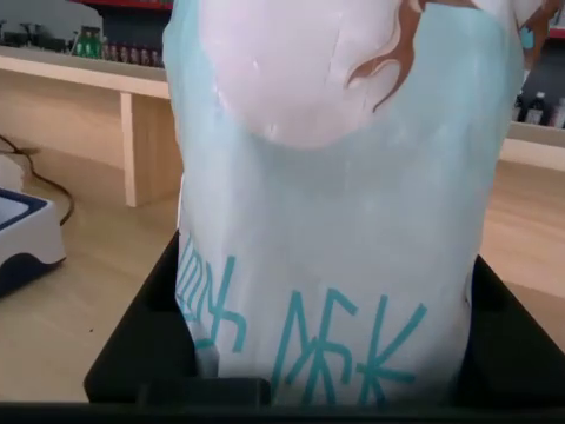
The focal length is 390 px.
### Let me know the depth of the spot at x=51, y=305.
approx. 380 mm

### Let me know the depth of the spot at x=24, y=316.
approx. 363 mm

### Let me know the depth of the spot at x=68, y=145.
approx. 741 mm

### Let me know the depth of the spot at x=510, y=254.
approx. 443 mm

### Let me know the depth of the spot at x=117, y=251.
approx. 479 mm

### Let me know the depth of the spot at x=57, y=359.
approx. 323 mm

